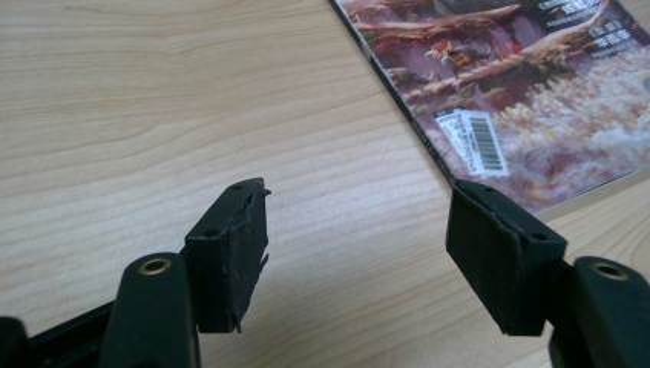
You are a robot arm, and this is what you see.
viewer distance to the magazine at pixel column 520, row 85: 20.0 centimetres
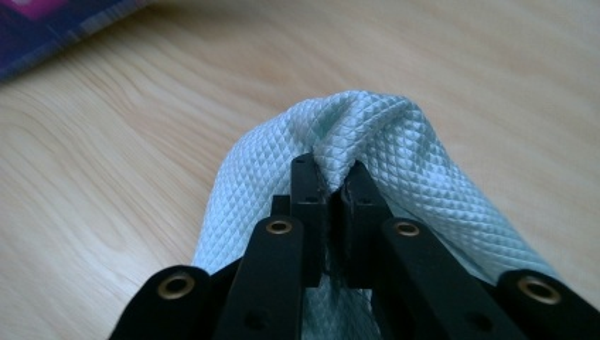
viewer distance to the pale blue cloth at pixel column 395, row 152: 9.6 centimetres
